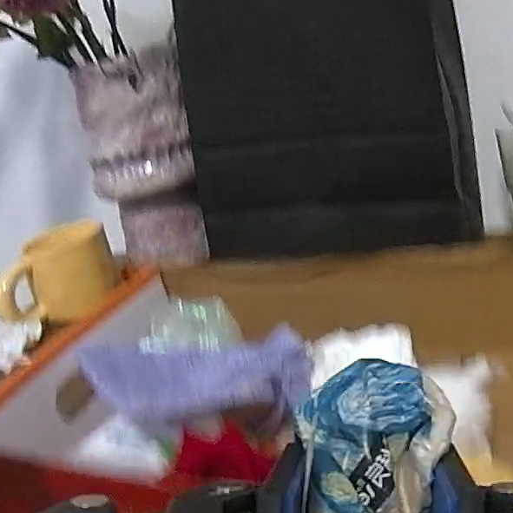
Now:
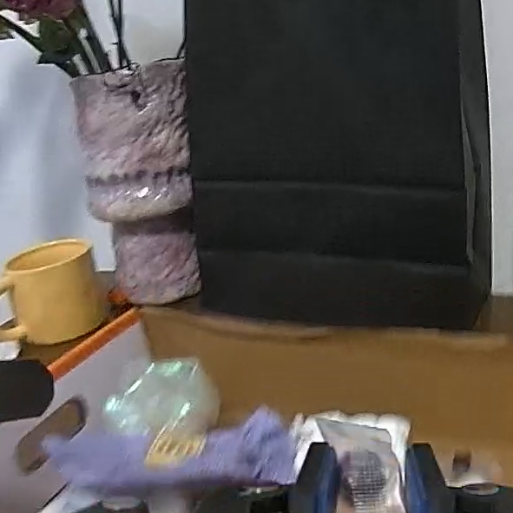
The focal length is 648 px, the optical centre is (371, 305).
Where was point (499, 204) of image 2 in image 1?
[482, 147]
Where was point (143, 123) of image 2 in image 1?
[142, 104]
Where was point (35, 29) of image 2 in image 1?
[30, 29]
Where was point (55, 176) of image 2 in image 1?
[59, 166]
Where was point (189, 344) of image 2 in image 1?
[208, 290]
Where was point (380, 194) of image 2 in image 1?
[370, 143]
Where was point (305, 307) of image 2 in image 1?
[310, 258]
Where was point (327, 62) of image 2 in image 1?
[310, 28]
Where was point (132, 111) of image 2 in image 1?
[131, 94]
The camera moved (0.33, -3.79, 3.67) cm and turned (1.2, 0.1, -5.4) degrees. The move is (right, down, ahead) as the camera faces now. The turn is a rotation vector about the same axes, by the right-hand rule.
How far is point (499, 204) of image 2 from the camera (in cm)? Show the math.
In image 1: (482, 147)
Lens distortion: too large to triangulate
Depth ≈ 59.5 cm
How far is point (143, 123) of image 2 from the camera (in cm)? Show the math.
In image 1: (142, 104)
Lens distortion: too large to triangulate
Depth ≈ 55.9 cm
